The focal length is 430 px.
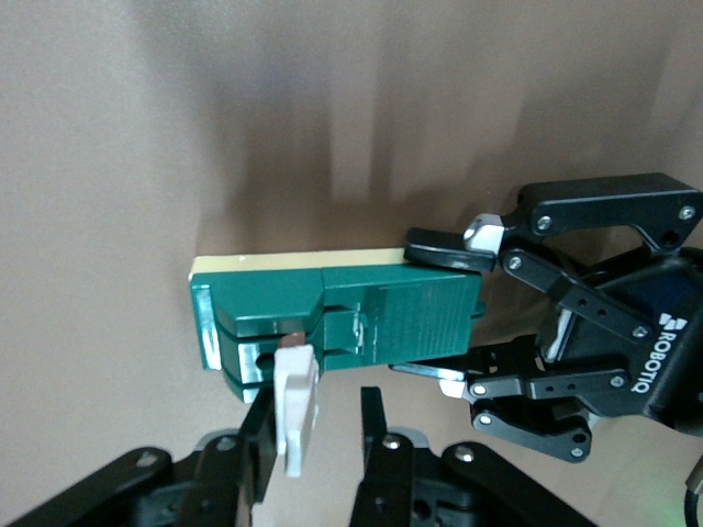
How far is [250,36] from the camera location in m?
0.145

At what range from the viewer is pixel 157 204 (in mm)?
166

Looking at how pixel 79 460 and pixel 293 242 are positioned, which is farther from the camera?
pixel 79 460

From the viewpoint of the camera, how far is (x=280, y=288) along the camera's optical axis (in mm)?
165

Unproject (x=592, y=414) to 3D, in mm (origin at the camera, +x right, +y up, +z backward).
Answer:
(113, -71, -200)

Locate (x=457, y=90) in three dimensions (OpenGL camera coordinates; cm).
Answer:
(4.0, 6.8, -16.5)

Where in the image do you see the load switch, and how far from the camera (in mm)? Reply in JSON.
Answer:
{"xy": [363, 314], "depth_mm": 175}

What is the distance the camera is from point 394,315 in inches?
7.03

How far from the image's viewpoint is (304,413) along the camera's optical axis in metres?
0.145

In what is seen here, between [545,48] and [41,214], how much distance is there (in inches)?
8.02

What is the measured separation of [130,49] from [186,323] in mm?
111

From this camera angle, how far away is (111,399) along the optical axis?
205 millimetres

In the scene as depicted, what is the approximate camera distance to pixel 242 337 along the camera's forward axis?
15.7cm

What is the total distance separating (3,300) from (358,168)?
6.12 inches

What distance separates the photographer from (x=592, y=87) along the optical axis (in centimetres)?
17.3

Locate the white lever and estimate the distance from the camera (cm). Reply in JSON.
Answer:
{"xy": [294, 407], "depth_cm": 14.3}

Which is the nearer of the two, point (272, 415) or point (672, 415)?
point (272, 415)

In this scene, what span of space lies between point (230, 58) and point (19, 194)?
93 mm

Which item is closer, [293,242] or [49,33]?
[49,33]
